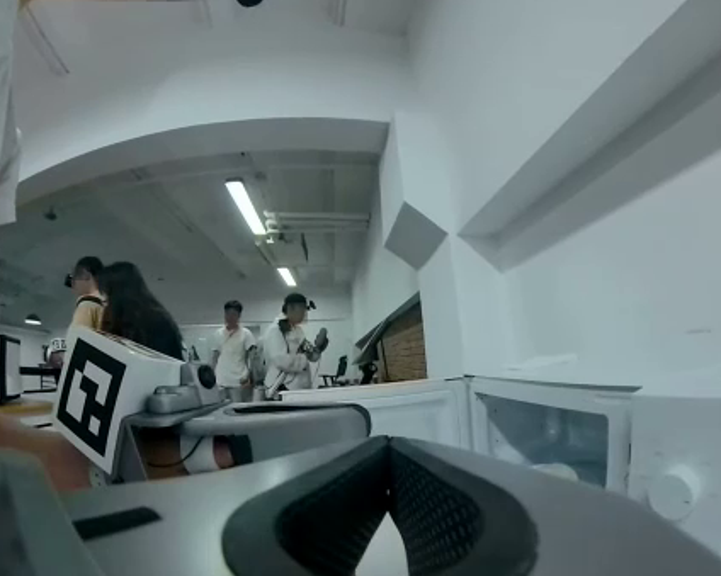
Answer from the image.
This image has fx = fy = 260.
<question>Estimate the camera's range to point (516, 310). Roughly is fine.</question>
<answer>Roughly 78cm.</answer>
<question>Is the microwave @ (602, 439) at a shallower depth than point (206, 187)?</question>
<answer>Yes.</answer>
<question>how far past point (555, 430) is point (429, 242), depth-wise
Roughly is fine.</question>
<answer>Roughly 59cm.</answer>
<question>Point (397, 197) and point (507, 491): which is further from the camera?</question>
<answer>Point (397, 197).</answer>
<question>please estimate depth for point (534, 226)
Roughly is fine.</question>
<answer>Roughly 69cm.</answer>
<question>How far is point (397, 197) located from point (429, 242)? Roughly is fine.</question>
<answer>Roughly 23cm.</answer>
